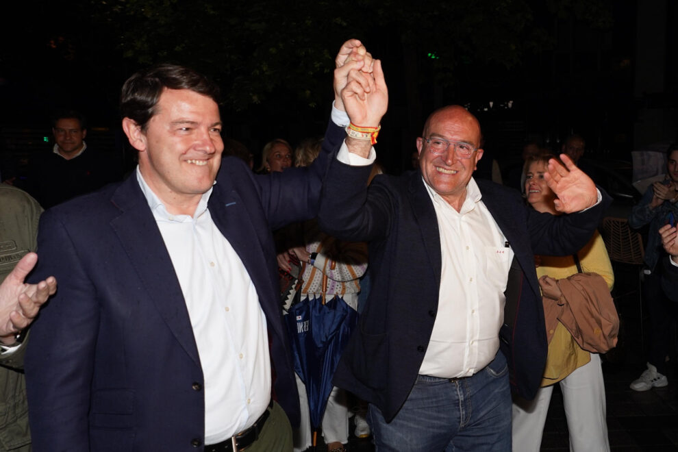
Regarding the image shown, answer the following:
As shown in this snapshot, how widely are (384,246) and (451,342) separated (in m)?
0.58

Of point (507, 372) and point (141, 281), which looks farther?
point (507, 372)

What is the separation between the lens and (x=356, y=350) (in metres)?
3.09

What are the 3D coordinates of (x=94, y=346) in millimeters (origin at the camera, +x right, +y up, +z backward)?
(-799, -395, -1992)

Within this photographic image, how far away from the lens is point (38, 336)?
1.96 metres

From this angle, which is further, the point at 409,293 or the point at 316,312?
the point at 316,312

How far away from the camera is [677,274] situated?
3.40 meters

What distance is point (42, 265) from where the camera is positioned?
79.2 inches

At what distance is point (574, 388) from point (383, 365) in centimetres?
169

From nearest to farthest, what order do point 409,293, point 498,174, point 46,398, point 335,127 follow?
point 46,398 < point 335,127 < point 409,293 < point 498,174

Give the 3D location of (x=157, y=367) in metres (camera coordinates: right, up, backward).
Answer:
(-0.60, -0.47, -2.04)

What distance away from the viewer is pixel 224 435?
2.23 m

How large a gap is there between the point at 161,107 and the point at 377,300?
4.67ft

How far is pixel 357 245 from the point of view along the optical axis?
473 cm

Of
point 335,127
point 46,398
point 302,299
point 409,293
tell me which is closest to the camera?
point 46,398

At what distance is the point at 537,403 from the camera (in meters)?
4.09

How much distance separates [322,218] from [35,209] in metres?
1.27

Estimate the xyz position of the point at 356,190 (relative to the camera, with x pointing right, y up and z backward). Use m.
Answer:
(0.07, 0.14, -2.36)

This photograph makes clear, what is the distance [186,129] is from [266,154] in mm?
4569

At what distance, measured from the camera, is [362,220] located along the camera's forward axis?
2.59 m

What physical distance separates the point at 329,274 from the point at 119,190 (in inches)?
104

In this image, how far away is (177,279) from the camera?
2.09 metres

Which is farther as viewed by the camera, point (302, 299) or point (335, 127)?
point (302, 299)
